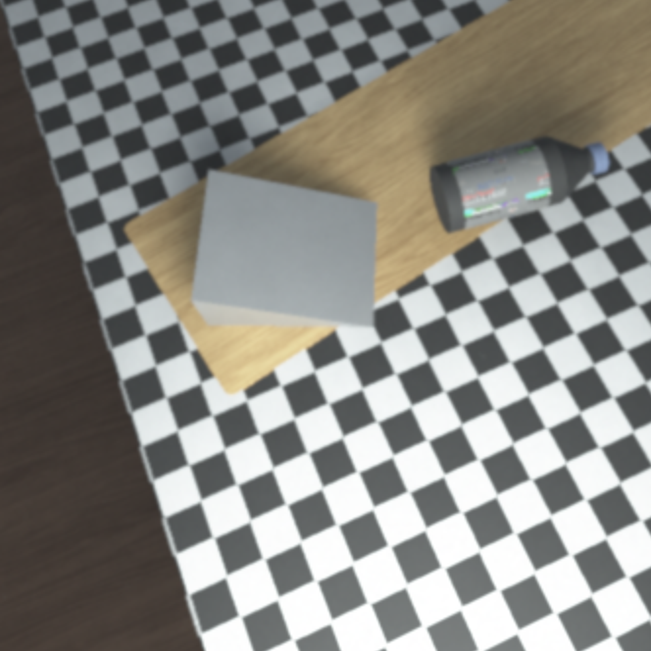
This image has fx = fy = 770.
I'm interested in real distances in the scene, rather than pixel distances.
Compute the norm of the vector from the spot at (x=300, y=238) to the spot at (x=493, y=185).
19.0 cm
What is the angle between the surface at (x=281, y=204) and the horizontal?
21 deg
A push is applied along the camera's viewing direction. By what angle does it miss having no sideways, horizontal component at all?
21 deg
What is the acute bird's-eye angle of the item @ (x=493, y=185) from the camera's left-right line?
14 deg
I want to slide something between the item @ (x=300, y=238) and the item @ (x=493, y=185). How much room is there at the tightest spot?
5.7 cm
